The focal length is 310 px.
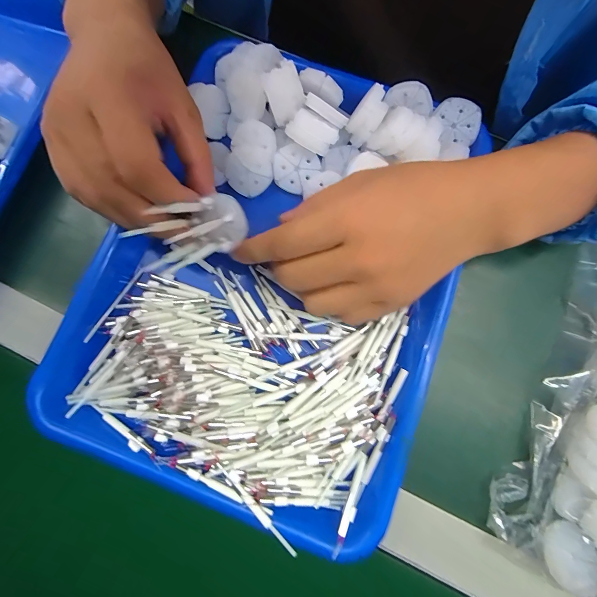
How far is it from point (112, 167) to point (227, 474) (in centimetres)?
19.1

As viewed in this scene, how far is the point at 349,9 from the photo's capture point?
0.26m

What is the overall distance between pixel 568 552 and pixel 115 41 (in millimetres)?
438

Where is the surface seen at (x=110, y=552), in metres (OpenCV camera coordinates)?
(-0.368, 0.494, 0.633)

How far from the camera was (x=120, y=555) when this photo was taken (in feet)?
2.08

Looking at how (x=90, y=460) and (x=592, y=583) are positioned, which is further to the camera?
(x=90, y=460)

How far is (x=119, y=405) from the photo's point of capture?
0.714 ft

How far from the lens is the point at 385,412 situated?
0.725ft

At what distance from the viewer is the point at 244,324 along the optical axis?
0.764ft

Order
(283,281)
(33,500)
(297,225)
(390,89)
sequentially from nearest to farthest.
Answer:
1. (297,225)
2. (283,281)
3. (390,89)
4. (33,500)

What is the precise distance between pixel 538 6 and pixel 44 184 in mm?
377

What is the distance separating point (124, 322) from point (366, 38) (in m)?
0.32

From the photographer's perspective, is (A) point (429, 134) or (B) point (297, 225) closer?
(B) point (297, 225)

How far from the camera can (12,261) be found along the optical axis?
0.25 meters

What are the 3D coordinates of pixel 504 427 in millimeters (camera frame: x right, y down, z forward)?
(154, 96, 244)

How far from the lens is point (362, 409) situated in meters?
0.22

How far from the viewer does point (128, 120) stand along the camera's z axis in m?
0.16

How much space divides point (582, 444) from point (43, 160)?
1.518ft

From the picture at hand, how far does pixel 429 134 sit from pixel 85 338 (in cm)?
29.0

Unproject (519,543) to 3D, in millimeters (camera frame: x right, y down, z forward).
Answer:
(141, 156, 212)

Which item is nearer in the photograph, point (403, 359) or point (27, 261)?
point (403, 359)

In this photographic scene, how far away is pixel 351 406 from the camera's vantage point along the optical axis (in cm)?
21.8

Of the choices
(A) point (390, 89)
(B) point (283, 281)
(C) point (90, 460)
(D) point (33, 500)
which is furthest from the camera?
(C) point (90, 460)
